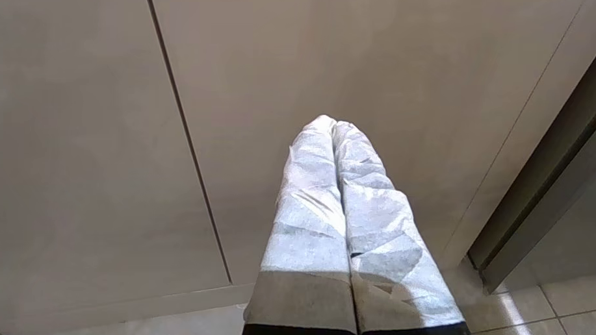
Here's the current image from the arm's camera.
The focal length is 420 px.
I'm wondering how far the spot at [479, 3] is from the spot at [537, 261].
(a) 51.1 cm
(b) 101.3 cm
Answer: (a) 51.1 cm
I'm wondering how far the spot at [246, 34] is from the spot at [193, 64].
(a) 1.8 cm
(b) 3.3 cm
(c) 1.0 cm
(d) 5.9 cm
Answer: (d) 5.9 cm
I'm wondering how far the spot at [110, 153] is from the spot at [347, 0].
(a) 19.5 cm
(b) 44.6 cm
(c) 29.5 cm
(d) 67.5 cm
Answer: (c) 29.5 cm
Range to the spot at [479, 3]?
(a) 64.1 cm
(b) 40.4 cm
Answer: (b) 40.4 cm
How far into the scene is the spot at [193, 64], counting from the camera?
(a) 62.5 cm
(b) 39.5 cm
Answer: (b) 39.5 cm
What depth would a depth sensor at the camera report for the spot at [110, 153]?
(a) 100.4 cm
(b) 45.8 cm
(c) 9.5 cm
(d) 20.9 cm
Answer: (b) 45.8 cm
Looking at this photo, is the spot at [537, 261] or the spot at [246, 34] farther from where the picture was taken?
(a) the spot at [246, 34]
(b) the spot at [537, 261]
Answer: (b) the spot at [537, 261]
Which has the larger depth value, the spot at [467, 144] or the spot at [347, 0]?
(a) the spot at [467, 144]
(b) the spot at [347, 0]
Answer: (a) the spot at [467, 144]
